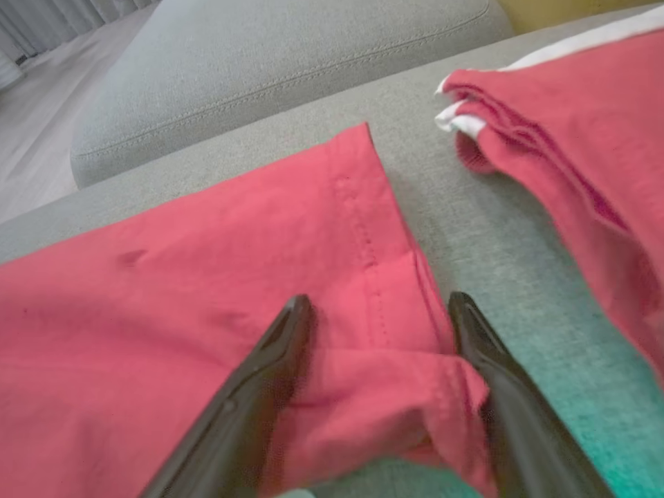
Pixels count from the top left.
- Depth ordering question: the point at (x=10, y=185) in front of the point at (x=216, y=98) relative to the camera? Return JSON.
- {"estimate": false}
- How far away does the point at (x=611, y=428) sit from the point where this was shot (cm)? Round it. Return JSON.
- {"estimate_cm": 7}
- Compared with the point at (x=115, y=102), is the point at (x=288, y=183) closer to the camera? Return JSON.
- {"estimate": true}
